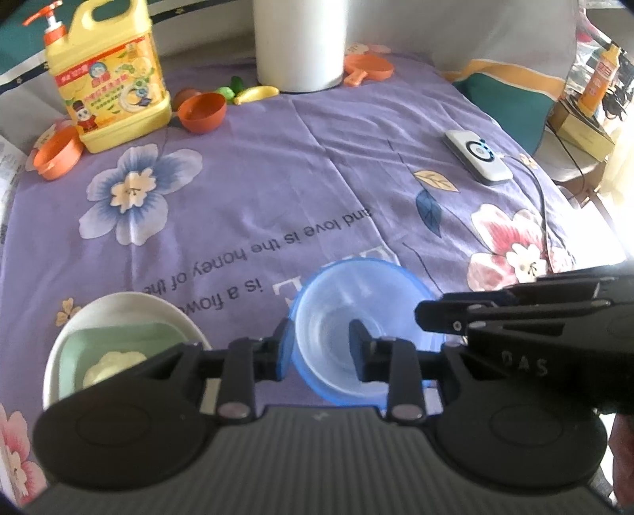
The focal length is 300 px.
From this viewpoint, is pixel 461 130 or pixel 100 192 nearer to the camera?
pixel 100 192

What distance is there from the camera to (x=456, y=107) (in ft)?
1.377

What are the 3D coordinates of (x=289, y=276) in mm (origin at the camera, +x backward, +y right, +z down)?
(-249, -26, 19)

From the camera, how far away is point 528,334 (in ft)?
0.251

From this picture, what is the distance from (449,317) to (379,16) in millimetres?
592

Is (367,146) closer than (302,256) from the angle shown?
No

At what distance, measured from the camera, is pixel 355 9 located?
417 millimetres

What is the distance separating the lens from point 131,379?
0.206ft

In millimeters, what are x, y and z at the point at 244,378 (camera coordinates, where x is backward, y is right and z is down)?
(-75, -21, 35)

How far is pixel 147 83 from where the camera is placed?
0.952ft

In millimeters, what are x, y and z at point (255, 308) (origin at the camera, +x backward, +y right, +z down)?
(-233, -52, 44)

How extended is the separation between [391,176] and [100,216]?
0.344 m

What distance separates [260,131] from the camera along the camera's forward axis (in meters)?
0.348

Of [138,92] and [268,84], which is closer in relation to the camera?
[138,92]

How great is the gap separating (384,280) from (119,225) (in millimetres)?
281

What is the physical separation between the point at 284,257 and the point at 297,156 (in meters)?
0.135

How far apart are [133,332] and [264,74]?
408mm

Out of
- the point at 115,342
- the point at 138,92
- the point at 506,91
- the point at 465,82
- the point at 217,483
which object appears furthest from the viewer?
the point at 465,82

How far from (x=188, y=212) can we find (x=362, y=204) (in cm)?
17.9

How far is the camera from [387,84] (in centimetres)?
42.8

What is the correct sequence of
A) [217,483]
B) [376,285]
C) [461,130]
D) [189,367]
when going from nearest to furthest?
[217,483] → [189,367] → [376,285] → [461,130]

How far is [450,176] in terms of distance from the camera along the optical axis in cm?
32.1

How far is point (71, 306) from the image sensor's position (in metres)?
0.218
